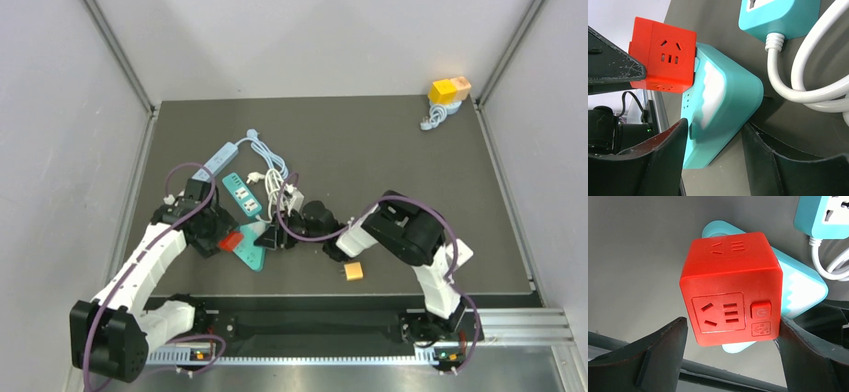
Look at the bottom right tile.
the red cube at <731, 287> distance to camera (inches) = 4.3
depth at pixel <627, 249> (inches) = 7.0
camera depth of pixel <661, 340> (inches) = 3.9
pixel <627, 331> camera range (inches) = 8.9
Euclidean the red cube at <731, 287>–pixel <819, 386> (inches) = 2.5
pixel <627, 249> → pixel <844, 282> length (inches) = 10.7
